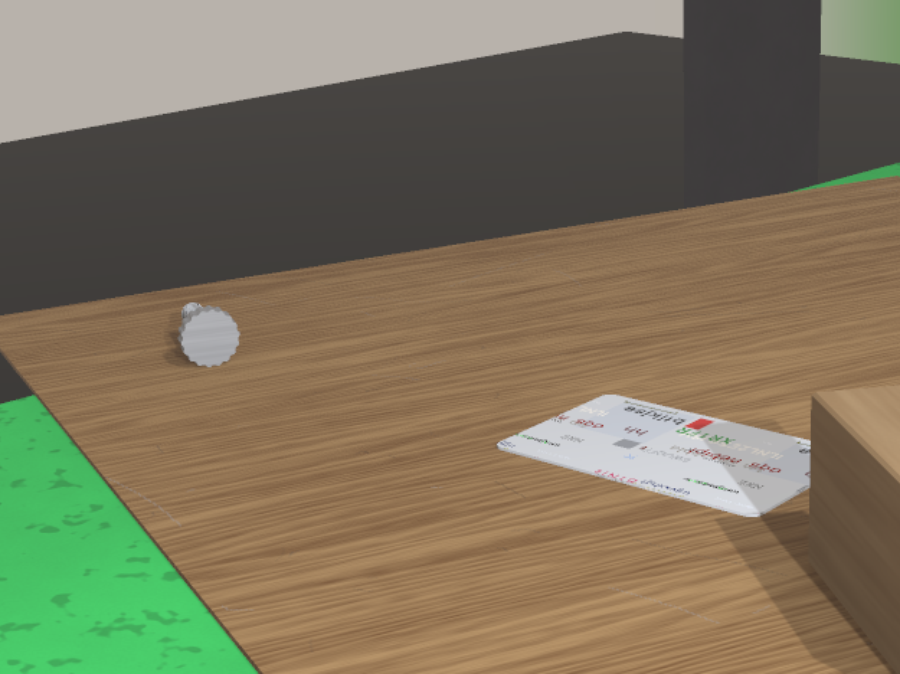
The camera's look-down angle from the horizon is 17 deg.
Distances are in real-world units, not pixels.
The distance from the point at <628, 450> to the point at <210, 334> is 0.15 m.
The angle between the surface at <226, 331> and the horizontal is 90 deg.
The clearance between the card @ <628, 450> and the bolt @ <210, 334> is 0.12 m.
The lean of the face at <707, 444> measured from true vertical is 90 deg.
